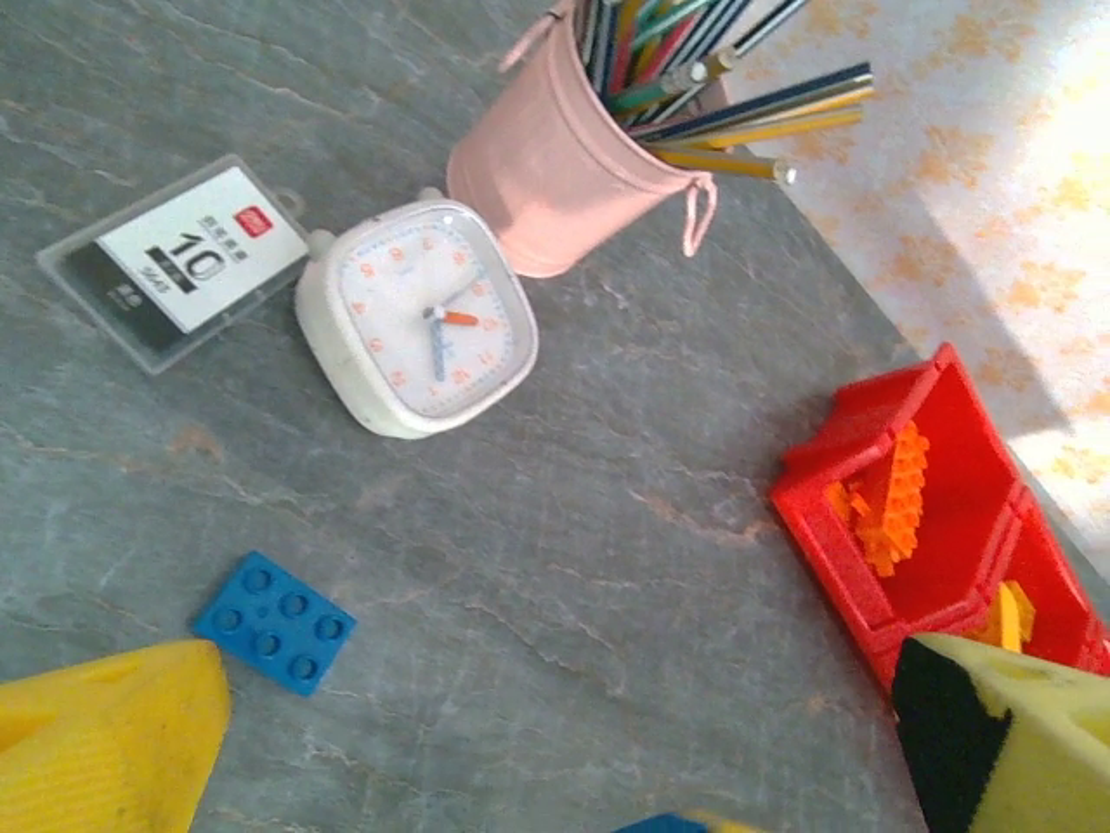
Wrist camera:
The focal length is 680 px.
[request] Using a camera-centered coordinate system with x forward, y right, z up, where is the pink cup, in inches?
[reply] (12.0, 0.0, 4.4)
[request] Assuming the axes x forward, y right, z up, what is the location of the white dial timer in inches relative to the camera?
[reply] (11.5, -2.2, 1.8)
